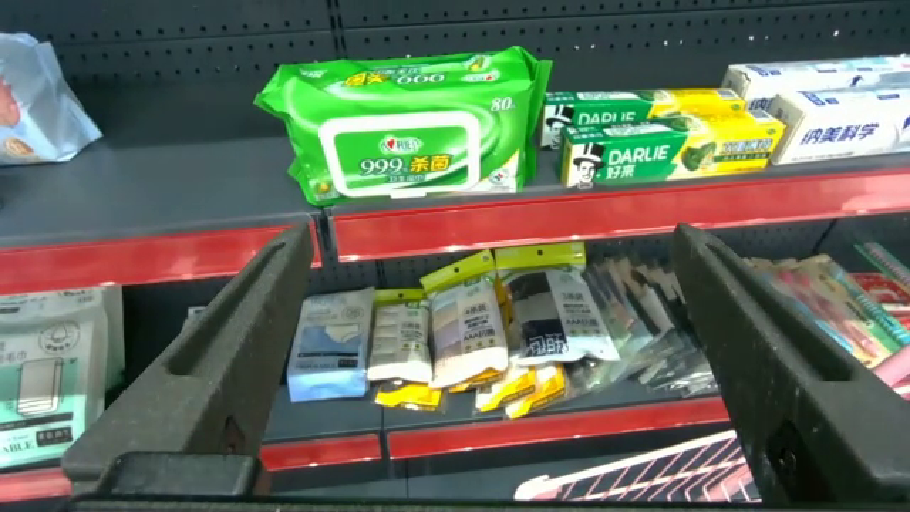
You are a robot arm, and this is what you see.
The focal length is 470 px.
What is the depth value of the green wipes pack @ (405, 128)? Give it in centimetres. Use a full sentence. Along the camera's viewing axis, the green wipes pack @ (405, 128) is 34.9 cm out.
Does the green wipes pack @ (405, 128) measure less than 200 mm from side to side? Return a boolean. true
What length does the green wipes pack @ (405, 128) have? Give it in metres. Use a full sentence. The true length of the green wipes pack @ (405, 128), not its pixel size, is 0.199 m.
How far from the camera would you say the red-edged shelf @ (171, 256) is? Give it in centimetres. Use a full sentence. The distance between the lens and the red-edged shelf @ (171, 256) is 40.5 cm.
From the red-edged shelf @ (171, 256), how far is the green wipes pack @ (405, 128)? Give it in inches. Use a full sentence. The distance separating the red-edged shelf @ (171, 256) and the green wipes pack @ (405, 128) is roughly 9.3 in.
